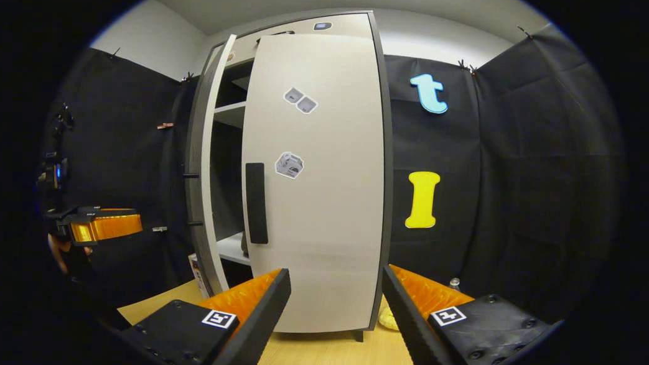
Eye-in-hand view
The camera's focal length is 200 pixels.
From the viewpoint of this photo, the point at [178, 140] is 40.9 inches away.
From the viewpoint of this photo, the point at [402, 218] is 36.9 inches away.
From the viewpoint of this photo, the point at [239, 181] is 27.4 inches away.
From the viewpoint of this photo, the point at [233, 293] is 3.8 inches away.
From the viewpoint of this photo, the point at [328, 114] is 12.8 inches away.
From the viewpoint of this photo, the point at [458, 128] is 33.9 inches away.
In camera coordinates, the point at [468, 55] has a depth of 32.8 inches.
